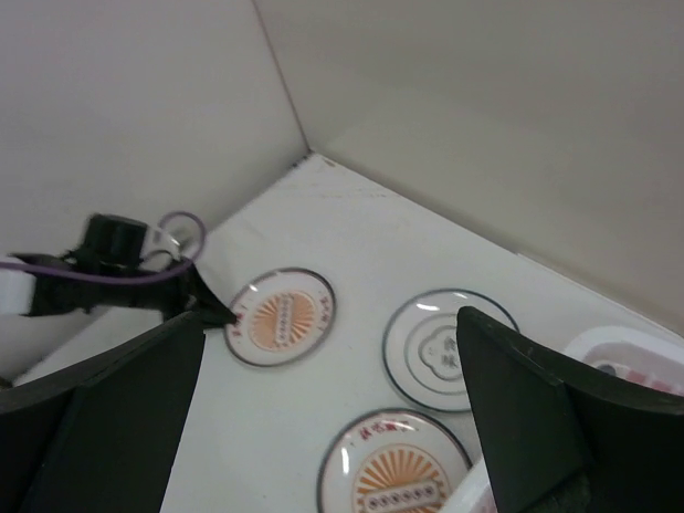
Q: I want the depth gap: how far behind the surface at column 106, row 98 is the surface at column 245, row 50?
[1] 55.1 cm
[2] 19.3 cm
[3] 11.4 cm
[4] 32.6 cm
A: [3]
Q: Could you estimate how far the surface at column 403, row 115 is from the camera?
[1] 36.1 cm
[2] 65.2 cm
[3] 19.9 cm
[4] 117.9 cm
A: [2]
Q: If I'm looking through this camera, how far away is the surface at column 134, row 489?
[1] 16.3 cm
[2] 9.9 cm
A: [2]
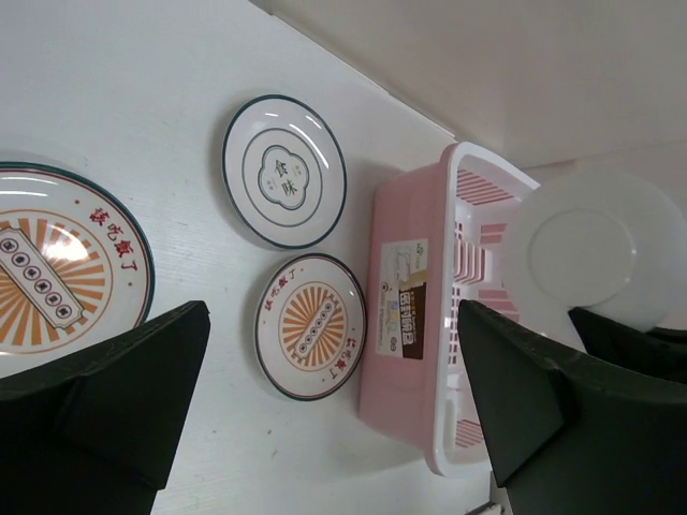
Q: I want the depth gap: how far behind the surface at column 286, row 491 is the surface at column 370, row 196?
[1] 8.1 cm
[2] 12.1 cm
[3] 26.7 cm
[4] 17.9 cm
A: [2]
Q: Could you estimate how far the surface at column 71, row 29 is from the camera?
[1] 35.1 cm
[2] 70.3 cm
A: [1]
Q: If I'm looking through this camera, how far away is the surface at column 492, row 425?
[1] 1.3 cm
[2] 2.7 cm
[3] 5.7 cm
[4] 11.6 cm
A: [4]
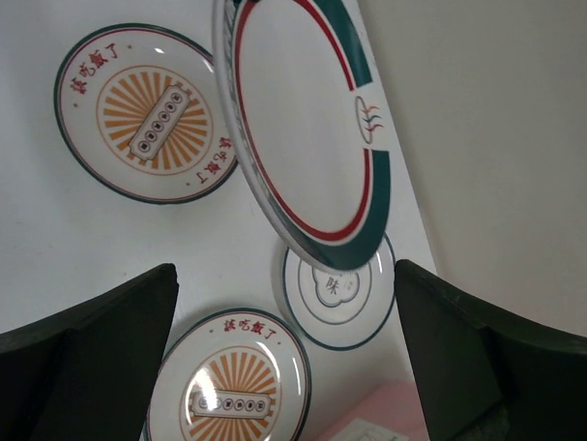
Q: I want the depth gap: how far behind the surface at column 351, row 212 is the surface at column 559, row 1?
[1] 16.1 cm
[2] 8.2 cm
A: [1]
Q: Could you estimate how far the surface at column 542, row 82 is from the camera?
[1] 41.1 cm
[2] 339.2 cm
[3] 167.9 cm
[4] 83.1 cm
A: [1]
Q: If I'm looking through this camera, how far away is the surface at column 62, row 212?
[1] 33.0 cm
[2] 20.0 cm
A: [1]
